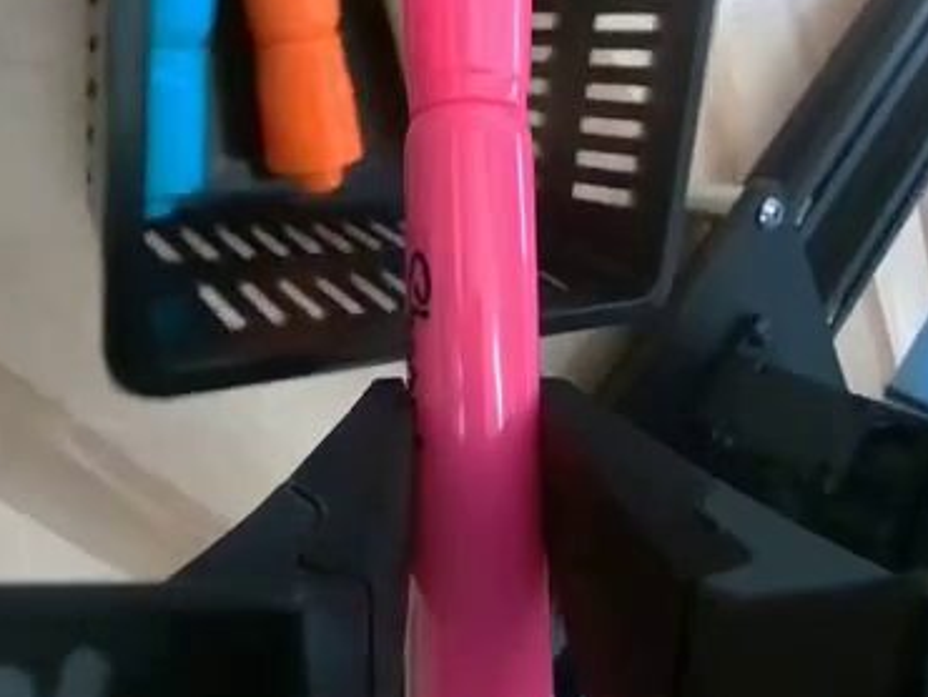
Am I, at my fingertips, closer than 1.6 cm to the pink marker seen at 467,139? No.
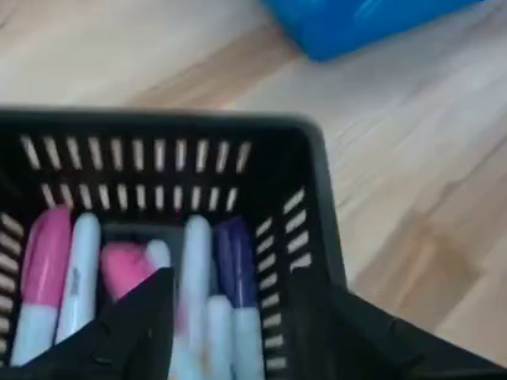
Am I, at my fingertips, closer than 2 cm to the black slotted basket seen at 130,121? No.
